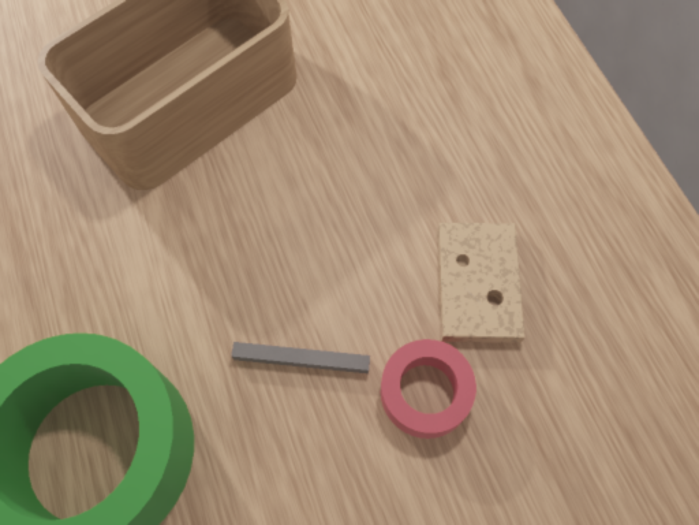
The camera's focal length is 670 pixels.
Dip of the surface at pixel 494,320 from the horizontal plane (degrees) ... 0
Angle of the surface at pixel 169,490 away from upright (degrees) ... 0
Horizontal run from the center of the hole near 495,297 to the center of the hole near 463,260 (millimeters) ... 30
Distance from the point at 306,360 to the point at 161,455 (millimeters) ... 97
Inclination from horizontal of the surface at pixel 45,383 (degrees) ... 90
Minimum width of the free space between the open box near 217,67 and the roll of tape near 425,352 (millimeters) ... 190
